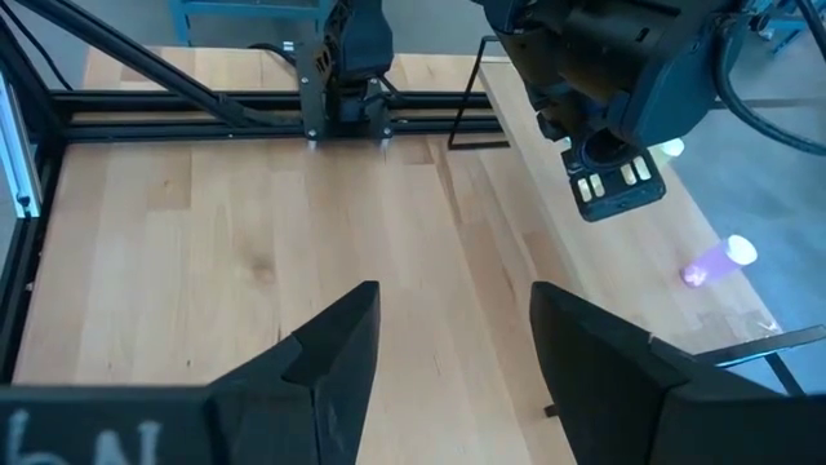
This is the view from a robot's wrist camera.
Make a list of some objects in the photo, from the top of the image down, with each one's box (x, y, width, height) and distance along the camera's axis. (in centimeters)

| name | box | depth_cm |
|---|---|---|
| black metal bookend | [448, 35, 62, 116] | 65.5 |
| purple bottle | [680, 235, 78, 53] | 36.3 |

